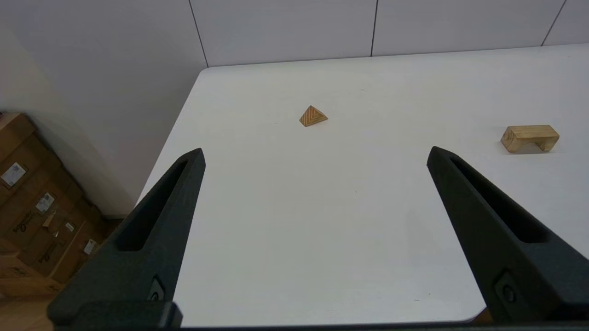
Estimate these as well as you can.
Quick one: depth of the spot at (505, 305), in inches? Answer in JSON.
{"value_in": 3.0}
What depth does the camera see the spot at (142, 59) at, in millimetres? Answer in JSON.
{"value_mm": 715}
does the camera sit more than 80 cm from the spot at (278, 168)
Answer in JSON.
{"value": false}
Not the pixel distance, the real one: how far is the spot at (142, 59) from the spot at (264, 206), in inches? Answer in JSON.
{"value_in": 21.9}
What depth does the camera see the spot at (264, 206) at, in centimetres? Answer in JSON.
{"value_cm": 40.2}
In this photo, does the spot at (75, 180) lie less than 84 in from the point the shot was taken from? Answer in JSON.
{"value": true}
